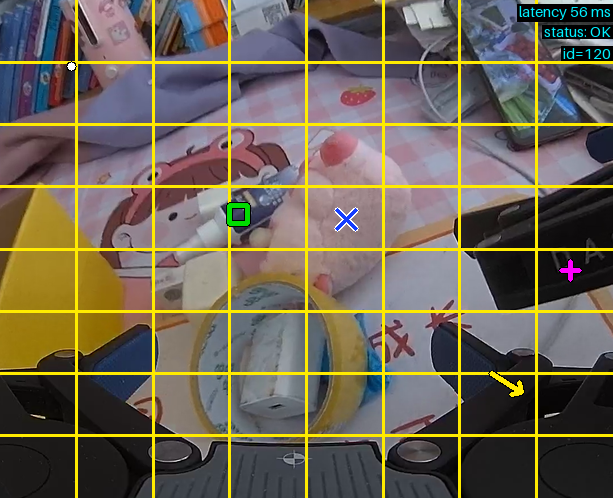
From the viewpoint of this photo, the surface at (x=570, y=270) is 3 inches away.
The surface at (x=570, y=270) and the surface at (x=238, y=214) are 10 inches apart.
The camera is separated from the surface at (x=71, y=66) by 21 inches.
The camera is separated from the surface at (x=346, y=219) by 9 inches.
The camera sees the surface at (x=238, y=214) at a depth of 12 inches.
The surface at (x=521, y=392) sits 3 inches from the camera.
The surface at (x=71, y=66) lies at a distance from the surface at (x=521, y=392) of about 27 inches.
